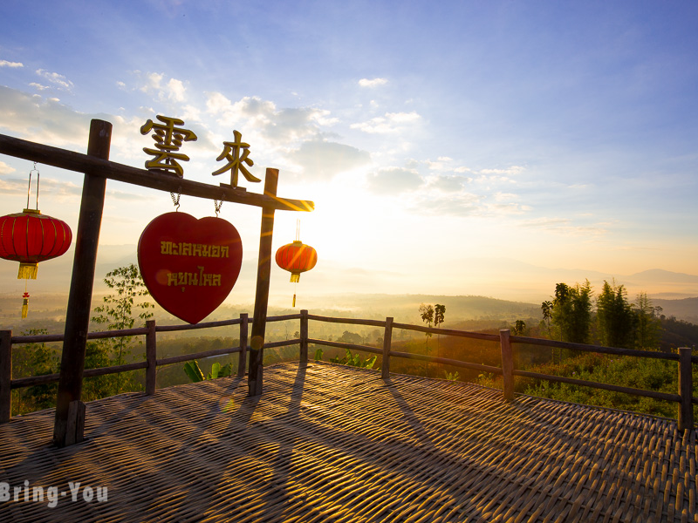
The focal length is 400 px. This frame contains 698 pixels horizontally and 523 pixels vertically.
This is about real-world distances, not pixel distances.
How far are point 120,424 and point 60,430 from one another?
63 centimetres

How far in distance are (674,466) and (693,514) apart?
85 centimetres

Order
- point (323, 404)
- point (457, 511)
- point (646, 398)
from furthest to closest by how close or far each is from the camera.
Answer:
point (646, 398) > point (323, 404) > point (457, 511)

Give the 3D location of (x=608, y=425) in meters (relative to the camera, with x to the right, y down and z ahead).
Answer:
(2.98, 1.89, 4.53)

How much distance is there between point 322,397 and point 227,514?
2.84 metres

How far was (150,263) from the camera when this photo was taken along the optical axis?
12.0ft

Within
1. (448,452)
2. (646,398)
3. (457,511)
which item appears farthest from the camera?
(646,398)

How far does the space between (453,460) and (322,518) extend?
1442 millimetres

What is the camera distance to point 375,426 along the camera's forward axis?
4.44 meters

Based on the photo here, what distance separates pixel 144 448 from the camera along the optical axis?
12.3ft

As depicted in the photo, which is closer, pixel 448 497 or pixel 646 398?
pixel 448 497

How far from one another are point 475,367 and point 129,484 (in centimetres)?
432

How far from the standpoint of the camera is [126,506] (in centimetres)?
279

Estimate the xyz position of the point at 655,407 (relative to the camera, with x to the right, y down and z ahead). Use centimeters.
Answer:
(626, 299, 804)

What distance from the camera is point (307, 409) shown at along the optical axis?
4971 millimetres

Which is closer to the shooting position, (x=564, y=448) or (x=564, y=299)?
(x=564, y=448)

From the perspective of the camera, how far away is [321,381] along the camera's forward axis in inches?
252

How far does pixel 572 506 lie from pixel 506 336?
9.29 feet

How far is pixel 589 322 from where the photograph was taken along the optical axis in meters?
28.9

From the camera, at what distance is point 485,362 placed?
2654cm

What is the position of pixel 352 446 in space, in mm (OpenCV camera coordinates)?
(32, 1802, 3882)

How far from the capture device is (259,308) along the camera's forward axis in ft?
18.0

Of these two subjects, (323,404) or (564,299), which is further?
(564,299)
